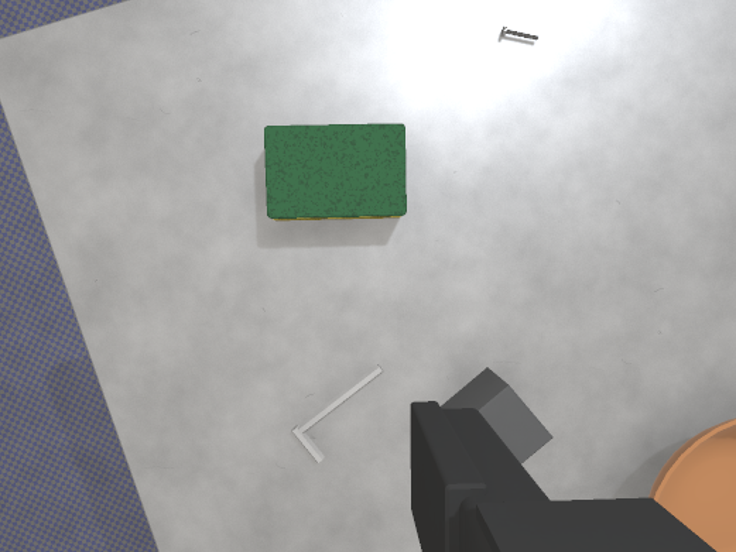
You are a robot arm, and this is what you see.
[request] How far is the cube at (503, 414) located from the sponge at (335, 171)? Tell me briefly.
[reply] roughly 19.1 cm
[request] What depth would a depth sensor at the camera report for the sponge at (335, 171)? Tell me briefly.
[reply] Somewhere near 29.5 cm.
[request] Where along the depth axis is the cube at (503, 414), counting from the camera? Tell me briefly.
[reply] Its depth is about 29.2 cm.
[request] Depth of the bolt at (516, 33) from the viewer? Tell me briefly.
[reply] About 31.9 cm.
